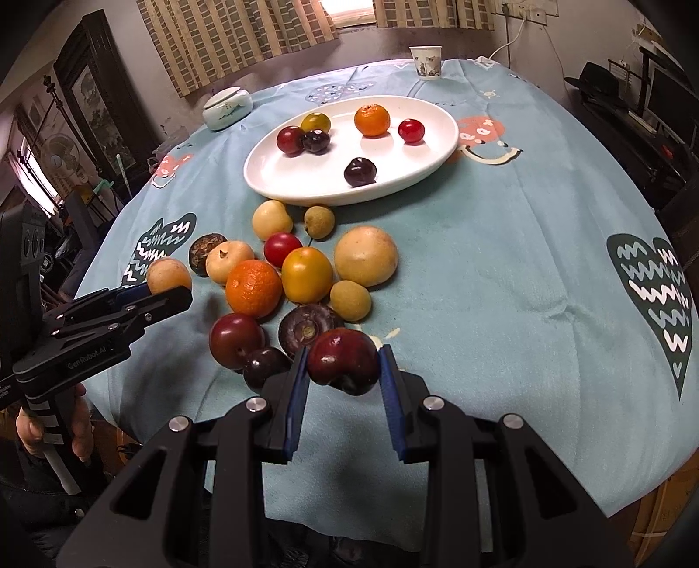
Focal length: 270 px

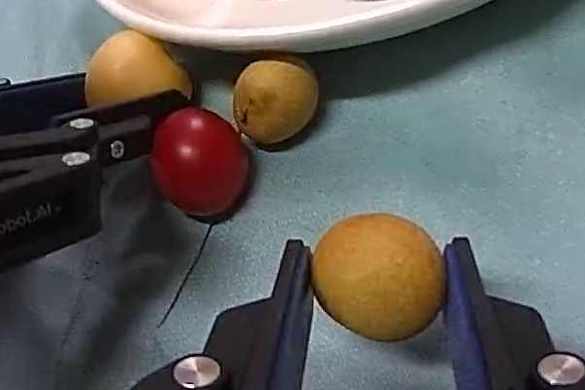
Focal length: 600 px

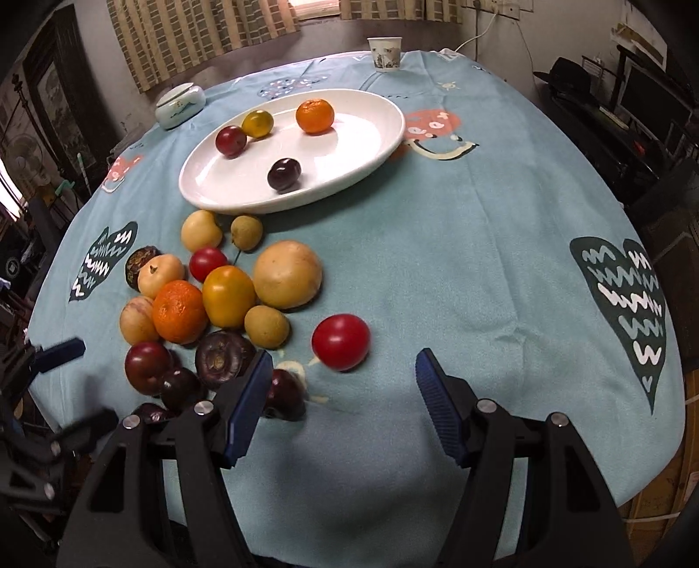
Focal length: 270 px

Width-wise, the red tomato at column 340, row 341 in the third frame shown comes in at 32 mm.
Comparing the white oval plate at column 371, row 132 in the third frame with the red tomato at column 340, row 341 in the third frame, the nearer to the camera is the red tomato.
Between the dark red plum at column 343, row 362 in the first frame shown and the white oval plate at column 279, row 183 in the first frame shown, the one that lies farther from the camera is the white oval plate.
